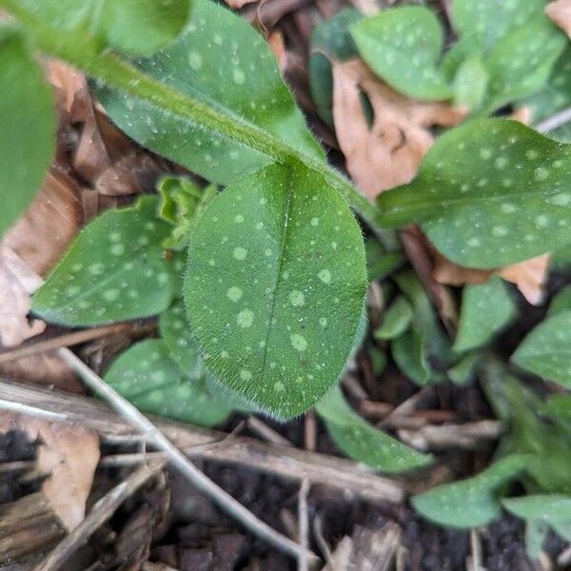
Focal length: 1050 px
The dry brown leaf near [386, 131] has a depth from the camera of 29.6 cm.
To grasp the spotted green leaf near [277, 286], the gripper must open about 4.0 cm.
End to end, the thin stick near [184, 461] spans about 8.8 cm.
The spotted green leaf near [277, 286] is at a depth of 23.6 cm.
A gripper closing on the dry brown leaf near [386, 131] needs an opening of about 3.9 cm.
